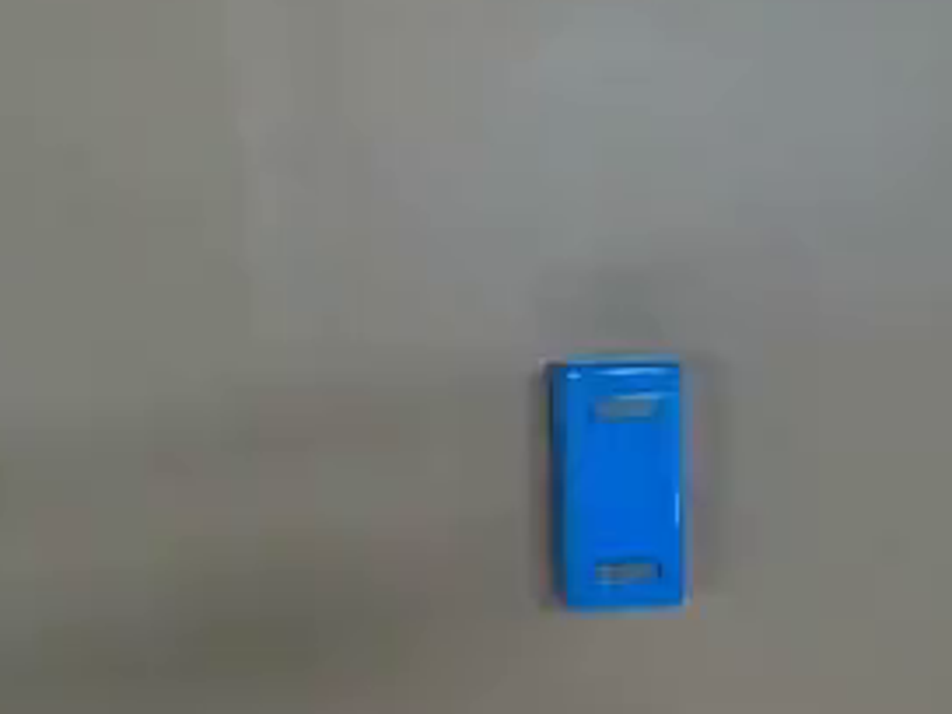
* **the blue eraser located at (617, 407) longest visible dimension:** 4.3 inches
